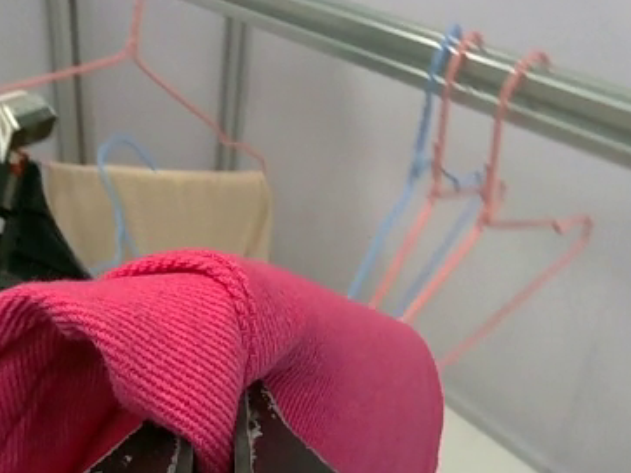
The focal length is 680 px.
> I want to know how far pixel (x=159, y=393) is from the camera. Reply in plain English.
I'd say 99 millimeters.
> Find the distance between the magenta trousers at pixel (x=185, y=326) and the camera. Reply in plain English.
The magenta trousers at pixel (x=185, y=326) sits about 109 millimeters away.
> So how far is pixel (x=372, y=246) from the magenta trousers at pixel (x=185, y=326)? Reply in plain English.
846 millimeters
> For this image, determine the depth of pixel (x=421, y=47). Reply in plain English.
About 441 millimeters from the camera.
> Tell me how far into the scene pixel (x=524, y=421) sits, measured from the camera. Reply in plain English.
Somewhere near 852 millimeters.
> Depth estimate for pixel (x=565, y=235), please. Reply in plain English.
756 millimeters or so.
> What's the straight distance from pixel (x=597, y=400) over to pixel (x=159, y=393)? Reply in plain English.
That's roughly 770 millimeters.
